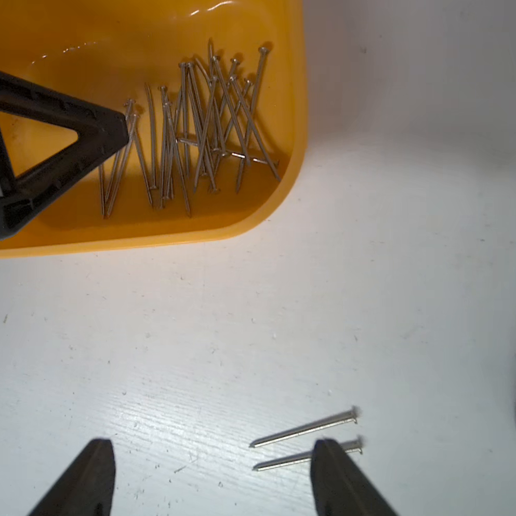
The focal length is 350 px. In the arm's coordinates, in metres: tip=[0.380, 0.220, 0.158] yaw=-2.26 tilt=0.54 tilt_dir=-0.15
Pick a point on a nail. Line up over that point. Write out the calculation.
Nail: at (350, 415)
Spot straight below the gripper: (277, 337)
Gap right in the image ≈ 0.046 m
Gap up in the image ≈ -0.044 m
Image right, in the arm's axes = (cos(yaw), sin(yaw)) = (cos(-2.26), sin(-2.26)) = (-0.636, -0.772)
Image up, in the arm's axes = (-sin(yaw), cos(yaw)) = (0.772, -0.636)
Move = gap right × image right + gap up × image up = 0.046 × (-0.636, -0.772) + (-0.044) × (0.772, -0.636) = (-0.063, -0.008) m
New position = tip + move = (0.380, 0.220) + (-0.063, -0.008) = (0.317, 0.212) m
Distance to move = √((-0.063)² + (-0.008)²) = 0.064 m
Already lined up (within 0.02 m)? 0.064 ≥ 0.02, so no
